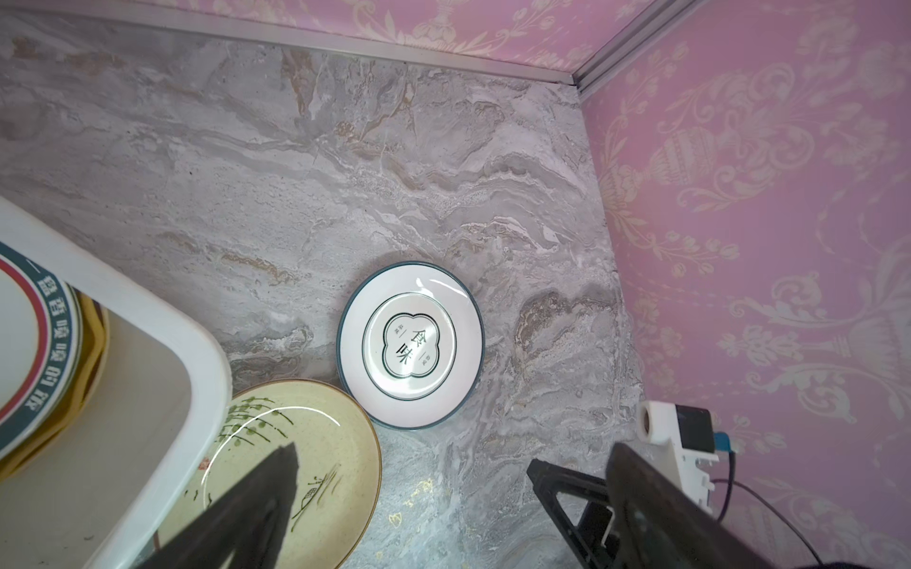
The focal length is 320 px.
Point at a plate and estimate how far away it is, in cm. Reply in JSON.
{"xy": [409, 342], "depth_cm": 38.1}
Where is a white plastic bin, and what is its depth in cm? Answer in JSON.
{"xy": [87, 504], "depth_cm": 25.1}
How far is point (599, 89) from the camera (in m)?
0.609
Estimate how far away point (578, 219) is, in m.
0.540
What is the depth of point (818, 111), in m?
0.380
